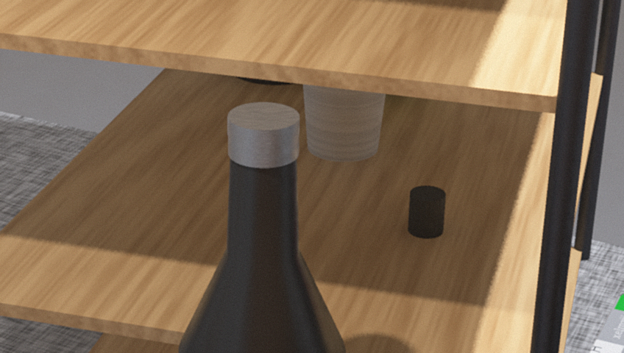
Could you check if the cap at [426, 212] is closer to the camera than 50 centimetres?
no

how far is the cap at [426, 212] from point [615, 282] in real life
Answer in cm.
33.6 centimetres

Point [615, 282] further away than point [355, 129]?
yes

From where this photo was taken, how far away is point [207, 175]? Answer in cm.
85.6 centimetres

